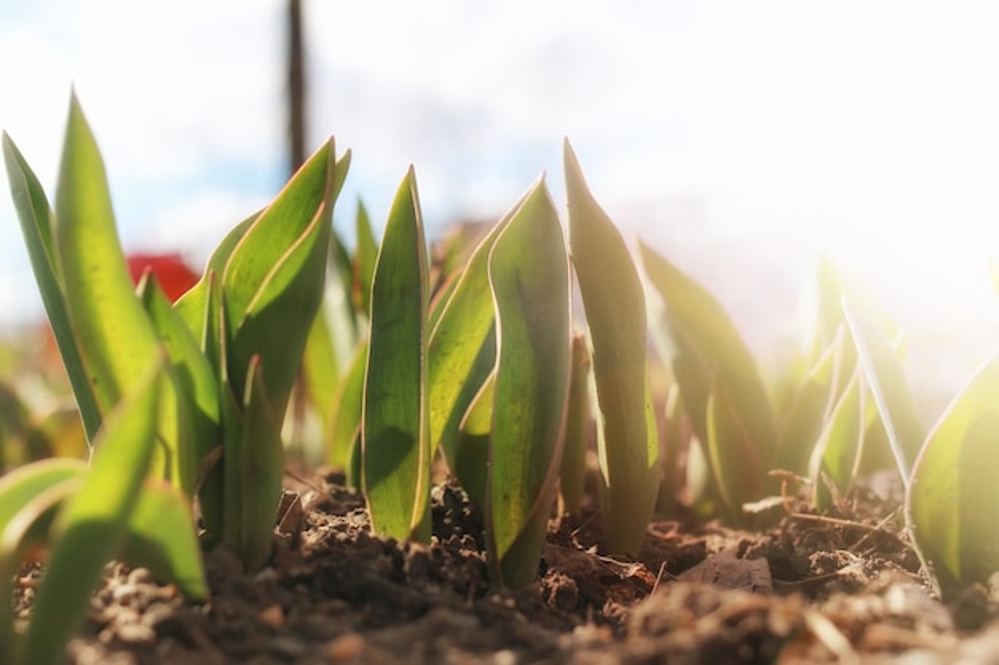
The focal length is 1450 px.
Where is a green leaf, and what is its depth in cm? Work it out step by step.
Position in the image: (616, 364)
Edges: (568, 144), (635, 555)
Span in the image = √((635 − 568)² + (555 − 144)²) = 416 px
True span ≈ 11.0 cm
Depth = focal length × true span ÷ span in the image = 1450 × 11.0 ÷ 416 = 38.3 cm
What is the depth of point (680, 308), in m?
0.465
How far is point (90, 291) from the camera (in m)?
0.332
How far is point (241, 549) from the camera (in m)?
0.344
